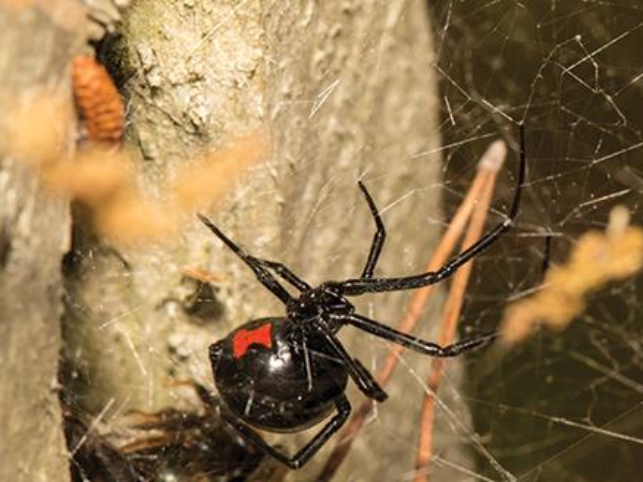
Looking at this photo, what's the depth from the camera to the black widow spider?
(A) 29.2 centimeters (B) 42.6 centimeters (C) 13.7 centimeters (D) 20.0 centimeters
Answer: (C)
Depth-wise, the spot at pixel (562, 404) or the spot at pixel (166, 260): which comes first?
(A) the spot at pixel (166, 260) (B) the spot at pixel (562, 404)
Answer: (A)
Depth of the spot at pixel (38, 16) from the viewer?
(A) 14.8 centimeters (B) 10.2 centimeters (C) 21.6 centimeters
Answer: (B)
